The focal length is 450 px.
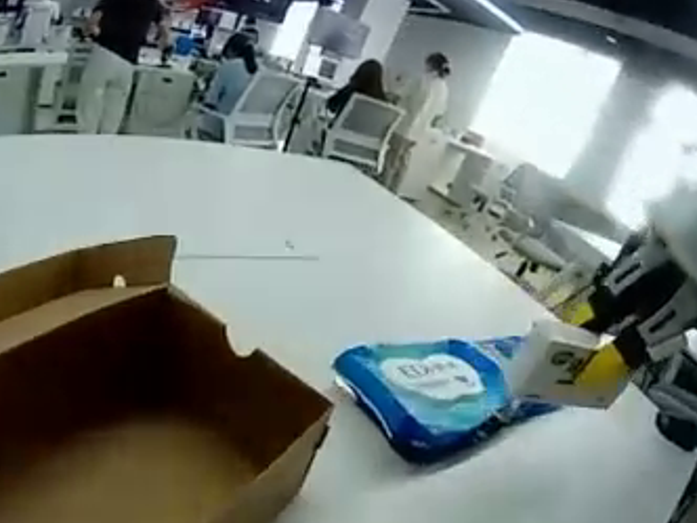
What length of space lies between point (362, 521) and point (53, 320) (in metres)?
0.252

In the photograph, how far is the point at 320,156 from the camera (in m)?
3.126

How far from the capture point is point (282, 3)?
9.291ft

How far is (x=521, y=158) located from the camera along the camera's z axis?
14.222ft

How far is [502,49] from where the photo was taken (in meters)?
4.468

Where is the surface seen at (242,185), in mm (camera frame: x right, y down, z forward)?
(-200, -147, 818)

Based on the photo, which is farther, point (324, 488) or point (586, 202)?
point (586, 202)

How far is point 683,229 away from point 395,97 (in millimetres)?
3163

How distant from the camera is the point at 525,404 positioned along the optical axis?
1.408 feet

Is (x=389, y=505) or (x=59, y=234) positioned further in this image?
(x=59, y=234)

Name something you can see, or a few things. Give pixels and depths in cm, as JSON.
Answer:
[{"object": "shoe box", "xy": [34, 429], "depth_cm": 22.2}, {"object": "wet-wipe pack", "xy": [435, 393], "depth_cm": 36.1}, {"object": "carton", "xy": [561, 362], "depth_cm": 29.7}]

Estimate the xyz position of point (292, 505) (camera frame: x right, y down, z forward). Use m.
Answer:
(-0.041, 0.163, 0.267)

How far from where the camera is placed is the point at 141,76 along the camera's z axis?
96.05 inches

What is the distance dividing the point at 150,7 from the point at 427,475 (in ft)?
8.975

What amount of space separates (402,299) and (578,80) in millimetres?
4478

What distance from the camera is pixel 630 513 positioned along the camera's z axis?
0.343 metres

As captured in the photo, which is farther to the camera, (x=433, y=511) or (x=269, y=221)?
(x=269, y=221)

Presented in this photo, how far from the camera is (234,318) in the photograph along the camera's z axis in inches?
17.41
